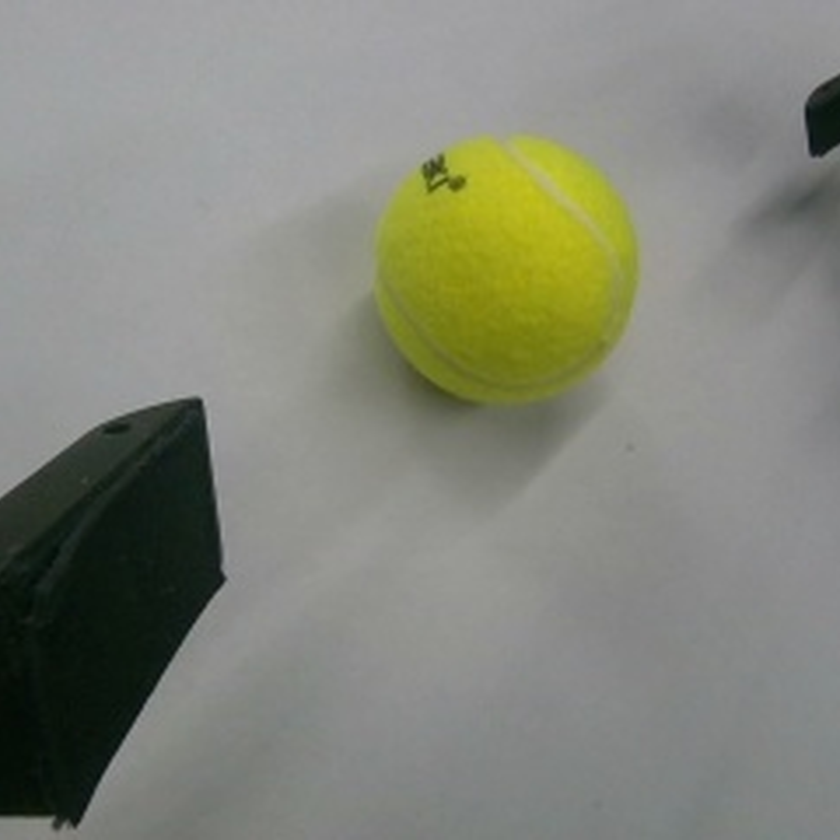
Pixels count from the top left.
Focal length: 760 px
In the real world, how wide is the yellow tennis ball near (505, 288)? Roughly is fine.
2 in
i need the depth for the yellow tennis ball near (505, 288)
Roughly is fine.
6 in
